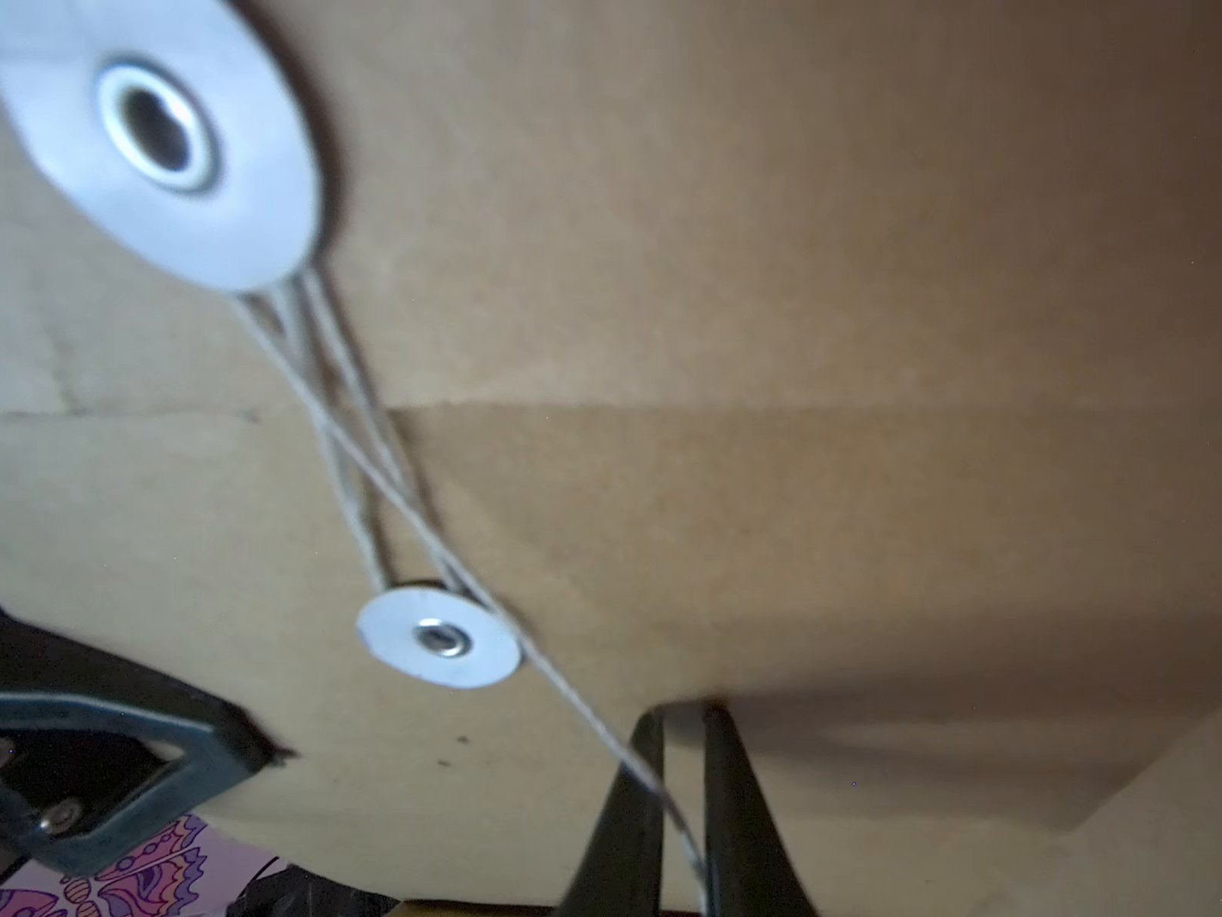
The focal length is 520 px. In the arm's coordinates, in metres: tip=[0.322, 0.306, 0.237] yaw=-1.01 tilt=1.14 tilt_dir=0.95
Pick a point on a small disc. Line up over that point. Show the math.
Small disc: at (425, 628)
Spot straight below the gripper: (683, 743)
Error right in the image ≈ -0.015 m
Error up in the image ≈ 0.013 m
Image right, in the arm's axes = (cos(yaw), sin(yaw)) = (cos(-1.01), sin(-1.01)) = (0.532, -0.847)
Image up, in the arm's axes = (-sin(yaw), cos(yaw)) = (0.847, 0.532)
Move = error right * image right + error up * image up = -0.015 * (0.532, -0.847) + 0.013 * (0.847, 0.532) = (0.003, 0.020) m
Target = tip + move = (0.322, 0.306) + (0.003, 0.020) = (0.325, 0.326) m
Distance to move = sqrt(0.003^2 + 0.020^2) = 0.02022 m
Lined up already (within 0.02 m)? 0.02022 >= 0.02, so no
